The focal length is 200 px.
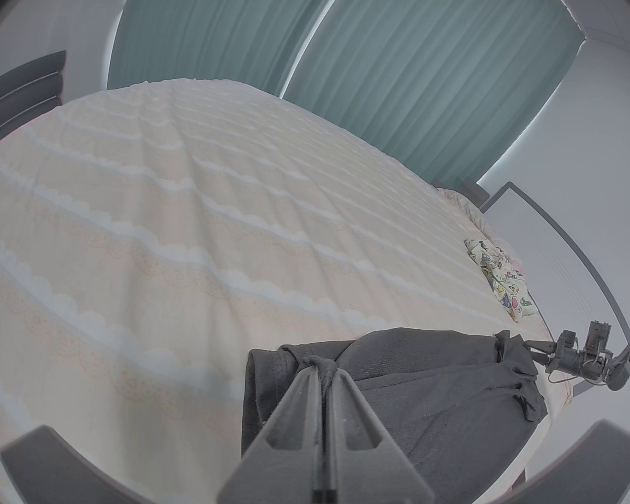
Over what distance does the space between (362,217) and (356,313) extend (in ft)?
0.633

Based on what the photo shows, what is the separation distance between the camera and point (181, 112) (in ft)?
1.076

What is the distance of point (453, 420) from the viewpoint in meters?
0.130

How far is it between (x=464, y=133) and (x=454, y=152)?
189mm

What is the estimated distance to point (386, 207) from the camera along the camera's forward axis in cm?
43.3

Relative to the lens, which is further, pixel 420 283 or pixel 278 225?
pixel 420 283

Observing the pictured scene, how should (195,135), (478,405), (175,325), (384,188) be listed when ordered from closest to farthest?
1. (175,325)
2. (478,405)
3. (195,135)
4. (384,188)

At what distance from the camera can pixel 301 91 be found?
46.73 inches

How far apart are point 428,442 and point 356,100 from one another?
65.51 inches

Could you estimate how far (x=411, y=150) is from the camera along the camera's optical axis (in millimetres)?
1443

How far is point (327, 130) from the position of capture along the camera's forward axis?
0.772 m

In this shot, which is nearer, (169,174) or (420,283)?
(169,174)

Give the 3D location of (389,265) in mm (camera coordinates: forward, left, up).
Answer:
(274, -105, -18)

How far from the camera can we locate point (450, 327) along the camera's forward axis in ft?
0.805

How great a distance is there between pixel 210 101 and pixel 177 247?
0.551 metres

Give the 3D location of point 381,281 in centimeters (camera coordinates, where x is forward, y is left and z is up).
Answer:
(23.8, -8.1, -3.6)

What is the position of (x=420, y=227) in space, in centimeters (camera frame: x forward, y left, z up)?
(46.7, -26.4, 6.4)

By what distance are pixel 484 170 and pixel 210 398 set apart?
2.324m

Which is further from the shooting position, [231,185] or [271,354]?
[231,185]

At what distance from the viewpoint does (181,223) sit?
0.159m

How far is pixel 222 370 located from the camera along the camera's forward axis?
10.4 cm

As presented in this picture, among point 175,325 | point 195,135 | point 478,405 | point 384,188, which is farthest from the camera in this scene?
point 384,188

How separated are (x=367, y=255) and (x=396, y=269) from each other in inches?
2.17
